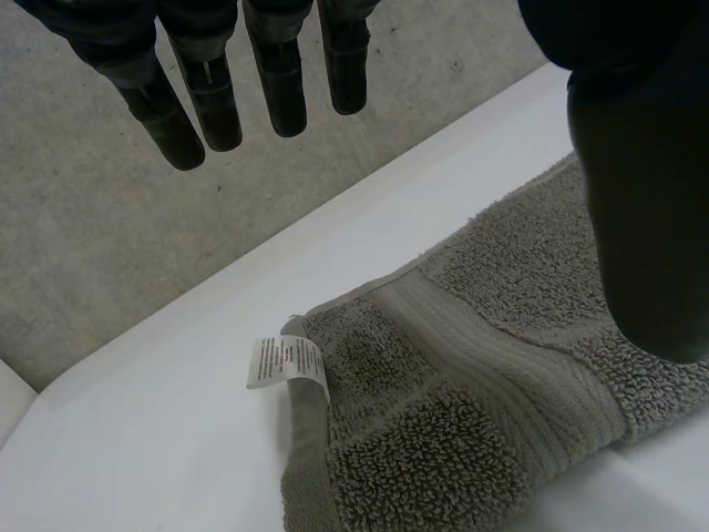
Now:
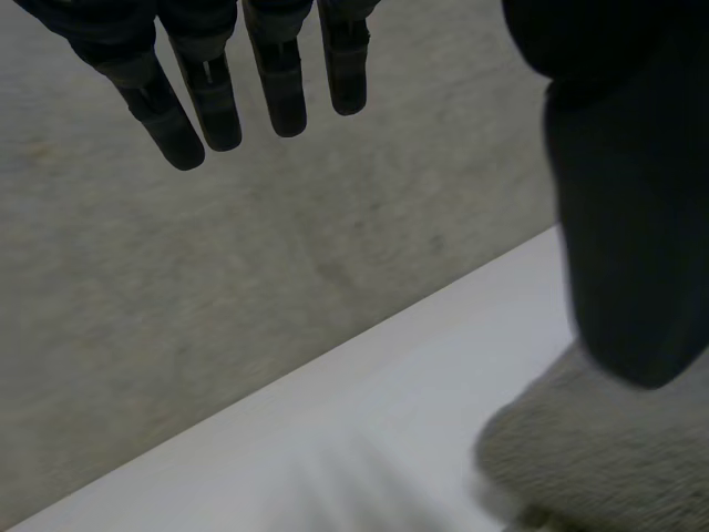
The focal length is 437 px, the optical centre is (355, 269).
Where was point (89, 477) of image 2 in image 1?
[155, 304]
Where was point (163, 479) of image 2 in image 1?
[228, 289]
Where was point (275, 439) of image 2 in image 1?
[326, 242]
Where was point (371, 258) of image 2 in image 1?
[392, 87]
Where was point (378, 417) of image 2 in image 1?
[423, 206]
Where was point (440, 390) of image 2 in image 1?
[480, 177]
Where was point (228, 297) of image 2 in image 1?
[257, 132]
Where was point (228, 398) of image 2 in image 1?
[268, 230]
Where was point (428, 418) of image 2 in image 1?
[472, 195]
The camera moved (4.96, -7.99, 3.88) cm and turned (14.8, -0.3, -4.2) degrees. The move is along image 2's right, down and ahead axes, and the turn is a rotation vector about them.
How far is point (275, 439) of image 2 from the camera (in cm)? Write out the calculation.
In image 1: (326, 242)
Lens distortion: small
Corrected for the turn = (326, 242) rotated by (-14.8, 0.3, 4.2) degrees = (326, 354)
Parallax in y = 354 − 439 = -85 px
Pixels from centre = 354 − 269 = 85 px
Depth = (focal length × move down − pixels from centre × move ahead) / parallax = (437 × (-7.99) − 85 × 3.88) / (-85) = (-3491.63 − 329.8) / (-85) = -3821.43 / (-85) = 45.0 cm
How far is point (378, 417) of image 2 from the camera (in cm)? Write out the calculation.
In image 1: (423, 206)
Lens distortion: small
Corrected for the turn = (423, 206) rotated by (-14.8, 0.3, 4.2) degrees = (425, 325)
Parallax in y = 325 − 417 = -92 px
Pixels from centre = 325 − 269 = 56 px
Depth = (focal length × move down − pixels from centre × move ahead) / parallax = (437 × (-7.99) − 56 × 3.88) / (-92) = (-3491.63 − 217.28) / (-92) = -3708.91 / (-92) = 40.3 cm
